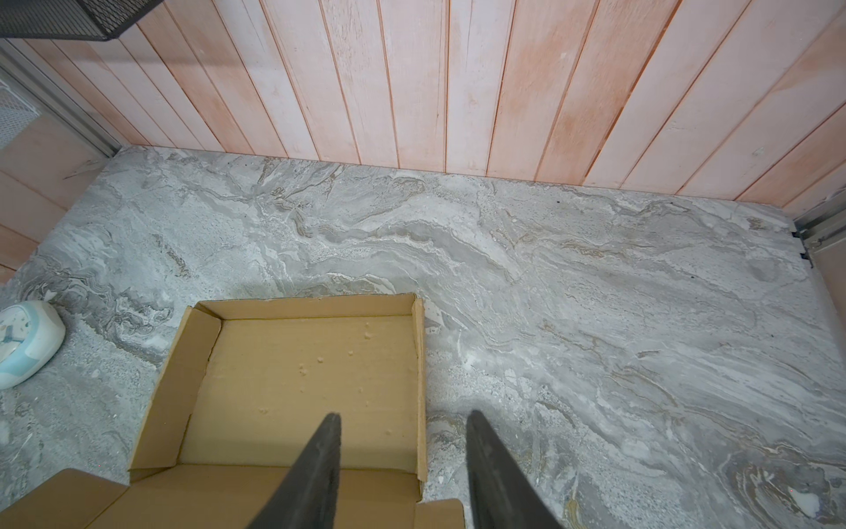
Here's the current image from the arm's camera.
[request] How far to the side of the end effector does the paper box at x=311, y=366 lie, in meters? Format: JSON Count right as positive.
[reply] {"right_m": -0.107}
